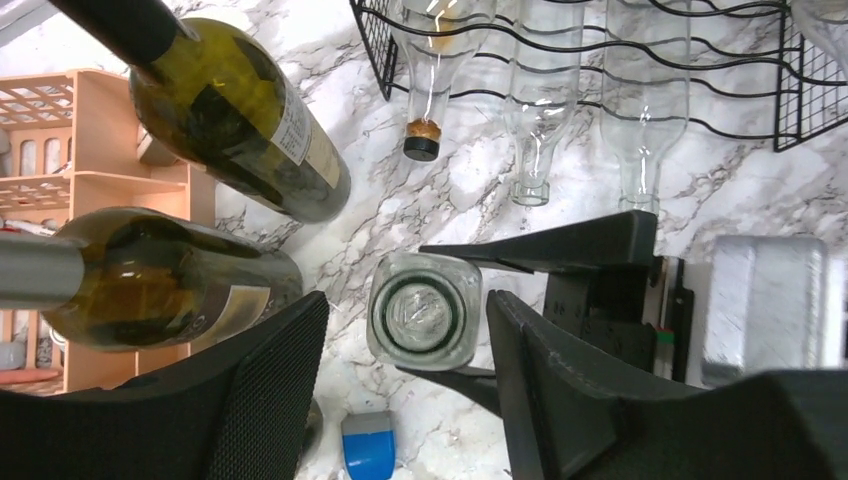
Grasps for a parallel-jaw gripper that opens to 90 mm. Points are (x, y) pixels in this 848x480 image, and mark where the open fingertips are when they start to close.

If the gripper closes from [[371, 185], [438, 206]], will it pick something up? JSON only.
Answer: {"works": false, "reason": "misses"}

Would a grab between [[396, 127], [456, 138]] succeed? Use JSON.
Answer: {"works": true}

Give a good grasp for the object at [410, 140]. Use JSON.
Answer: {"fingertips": [[394, 143], [453, 151]]}

